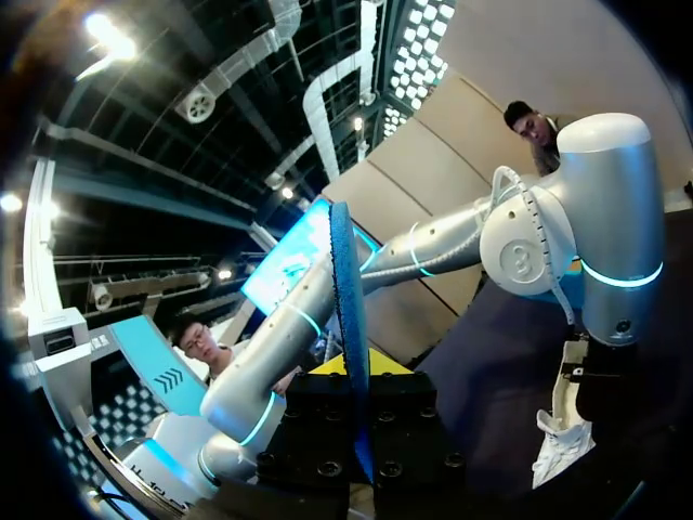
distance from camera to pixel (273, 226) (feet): 23.4
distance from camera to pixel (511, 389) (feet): 1.4
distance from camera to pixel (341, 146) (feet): 21.1
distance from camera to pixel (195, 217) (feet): 13.8
